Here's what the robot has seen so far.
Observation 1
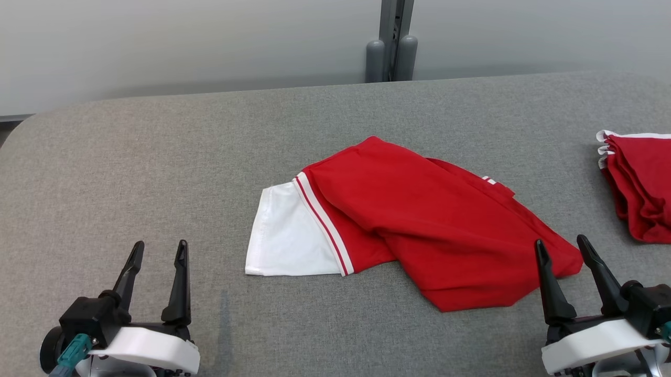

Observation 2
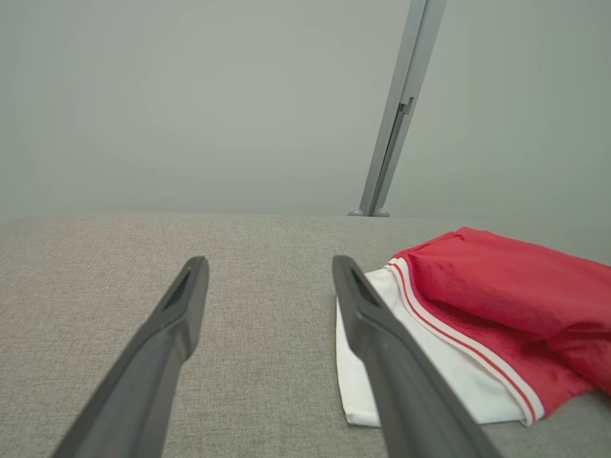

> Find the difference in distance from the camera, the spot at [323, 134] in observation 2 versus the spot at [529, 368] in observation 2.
45.1 cm.
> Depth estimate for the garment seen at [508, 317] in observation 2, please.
24.4 cm.
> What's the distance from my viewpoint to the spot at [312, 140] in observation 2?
68.9 cm.
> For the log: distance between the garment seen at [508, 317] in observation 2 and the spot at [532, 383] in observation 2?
4.7 cm.
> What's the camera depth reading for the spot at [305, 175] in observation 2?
72.7 cm.
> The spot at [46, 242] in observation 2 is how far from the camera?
32.5 cm.
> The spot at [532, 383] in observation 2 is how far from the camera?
22.0 cm.
